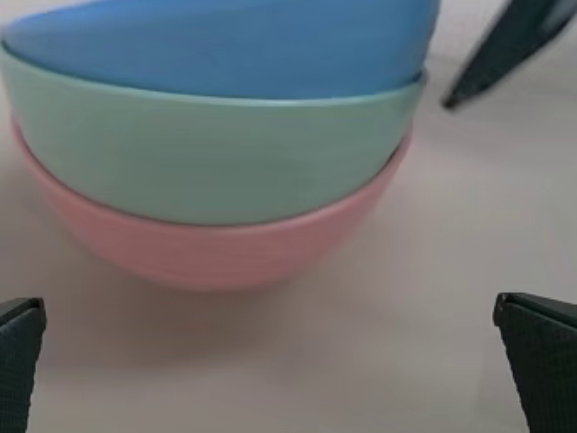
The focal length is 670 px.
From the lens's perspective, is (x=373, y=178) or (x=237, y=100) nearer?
(x=237, y=100)

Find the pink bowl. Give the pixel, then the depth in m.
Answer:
[202,239], 0.183 m

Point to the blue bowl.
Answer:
[227,29]

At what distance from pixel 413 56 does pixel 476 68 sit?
0.057 ft

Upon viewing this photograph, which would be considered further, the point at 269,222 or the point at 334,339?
the point at 334,339

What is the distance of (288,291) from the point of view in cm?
23.6

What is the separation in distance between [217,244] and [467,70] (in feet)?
0.279

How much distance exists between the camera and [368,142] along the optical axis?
0.620 feet

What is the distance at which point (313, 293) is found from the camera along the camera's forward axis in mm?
237

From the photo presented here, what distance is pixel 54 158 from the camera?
0.186 m

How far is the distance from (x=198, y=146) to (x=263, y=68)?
0.082ft

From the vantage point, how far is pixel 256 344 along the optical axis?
0.218 m

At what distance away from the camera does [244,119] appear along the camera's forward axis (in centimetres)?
16.6

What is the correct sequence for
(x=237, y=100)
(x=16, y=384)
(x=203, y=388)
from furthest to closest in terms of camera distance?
(x=203, y=388), (x=237, y=100), (x=16, y=384)

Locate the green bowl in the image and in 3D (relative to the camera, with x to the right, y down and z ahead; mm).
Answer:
(210, 146), at (-20, -18, 169)

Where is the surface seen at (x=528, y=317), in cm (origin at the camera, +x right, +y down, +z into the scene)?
(3.3, 1.4, 9.5)

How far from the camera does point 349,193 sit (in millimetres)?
198

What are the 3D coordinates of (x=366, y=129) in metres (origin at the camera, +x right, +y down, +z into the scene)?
(0.020, -0.023, 0.185)

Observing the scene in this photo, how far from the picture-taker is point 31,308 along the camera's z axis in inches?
3.70

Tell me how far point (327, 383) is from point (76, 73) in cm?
11.8
